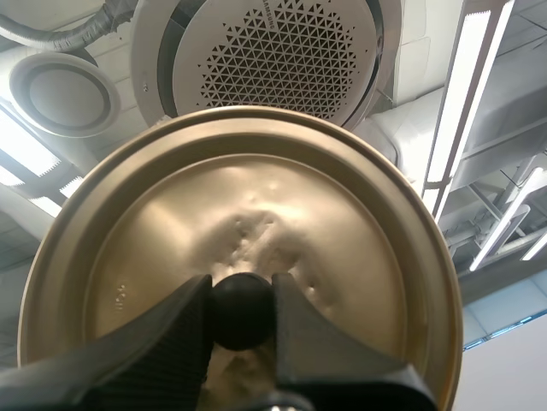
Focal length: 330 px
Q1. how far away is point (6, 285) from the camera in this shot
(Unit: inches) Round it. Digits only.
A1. 92

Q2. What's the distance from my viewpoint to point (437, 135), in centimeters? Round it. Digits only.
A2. 185

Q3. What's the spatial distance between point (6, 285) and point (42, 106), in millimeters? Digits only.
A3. 1871

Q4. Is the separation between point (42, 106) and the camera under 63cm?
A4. No

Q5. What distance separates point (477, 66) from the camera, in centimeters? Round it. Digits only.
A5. 149

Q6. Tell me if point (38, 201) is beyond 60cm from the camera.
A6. Yes

